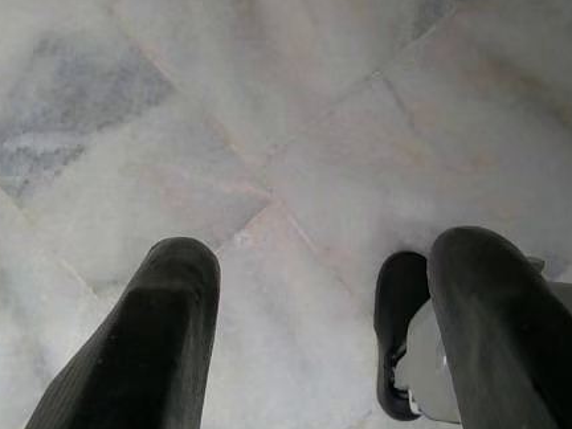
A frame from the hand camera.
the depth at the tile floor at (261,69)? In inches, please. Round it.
25 inches
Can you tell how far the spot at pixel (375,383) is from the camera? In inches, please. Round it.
25 inches
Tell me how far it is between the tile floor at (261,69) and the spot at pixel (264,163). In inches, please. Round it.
4 inches
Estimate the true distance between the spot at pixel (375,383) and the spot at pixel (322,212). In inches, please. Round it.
8 inches
